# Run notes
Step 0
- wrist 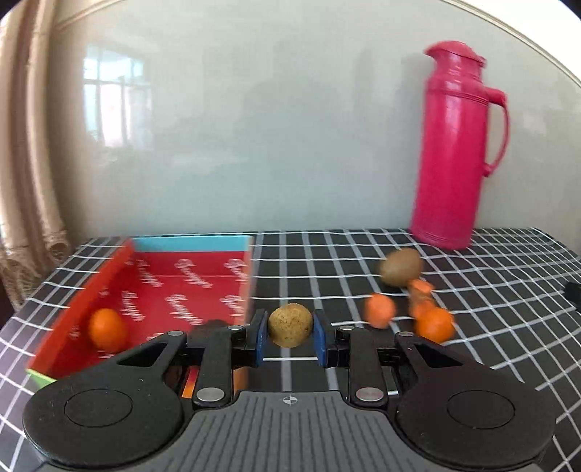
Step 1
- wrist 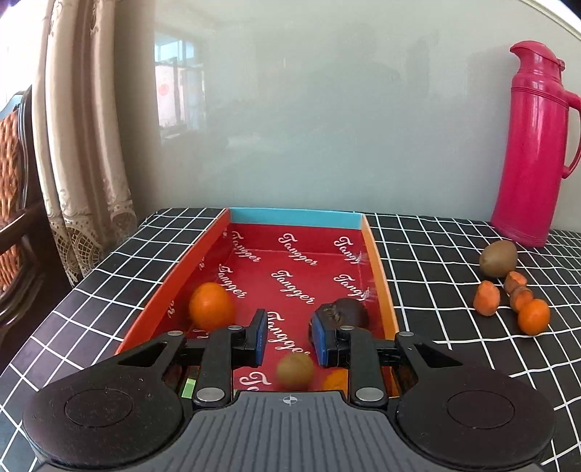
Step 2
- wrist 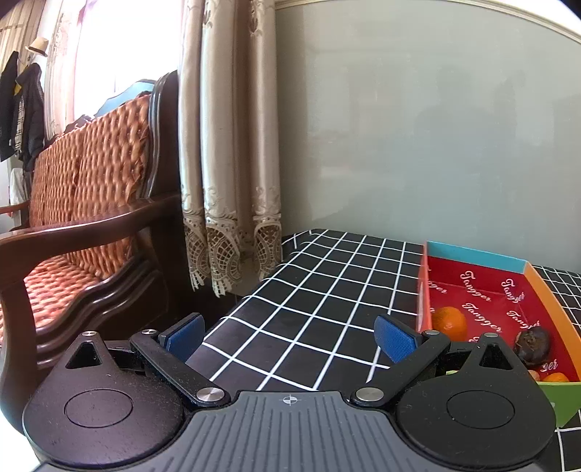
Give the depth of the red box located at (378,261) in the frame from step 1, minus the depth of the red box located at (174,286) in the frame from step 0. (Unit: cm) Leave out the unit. -10.6
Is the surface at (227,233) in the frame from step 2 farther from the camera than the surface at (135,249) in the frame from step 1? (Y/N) Y
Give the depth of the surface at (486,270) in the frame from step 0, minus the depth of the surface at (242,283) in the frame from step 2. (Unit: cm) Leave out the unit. -27.0
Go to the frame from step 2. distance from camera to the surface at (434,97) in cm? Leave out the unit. 41.0
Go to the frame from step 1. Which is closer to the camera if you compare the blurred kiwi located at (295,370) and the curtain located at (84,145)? blurred kiwi
